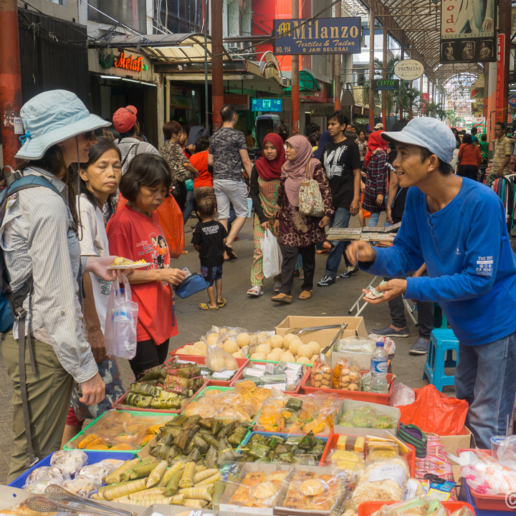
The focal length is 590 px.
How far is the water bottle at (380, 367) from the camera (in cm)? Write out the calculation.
Edges: (379, 341), (378, 392)
True span ≈ 31.4 cm
Span in the image = √((379 - 378)² + (392 - 341)²) = 51 px
Depth = focal length × true span / span in the image = 590 × 31.4 / 51 = 363.3 cm
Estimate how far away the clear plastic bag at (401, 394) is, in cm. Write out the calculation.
Edges: (390, 397), (415, 397)
True span ≈ 15.6 cm
Span in the image = 415 - 390 = 25 px
Depth = focal length × true span / span in the image = 590 × 15.6 / 25 = 368.2 cm
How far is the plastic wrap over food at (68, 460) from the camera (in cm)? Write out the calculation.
Edges: (49, 462), (87, 462)
True span ≈ 17.3 cm
Span in the image = 87 - 49 = 38 px
Depth = focal length × true span / span in the image = 590 × 17.3 / 38 = 268.6 cm
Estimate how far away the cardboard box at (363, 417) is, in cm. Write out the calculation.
Edges: (336, 416), (398, 423)
True span ≈ 33.2 cm
Span in the image = √((398 - 336)² + (423 - 416)²) = 62 px
Depth = focal length × true span / span in the image = 590 × 33.2 / 62 = 315.9 cm
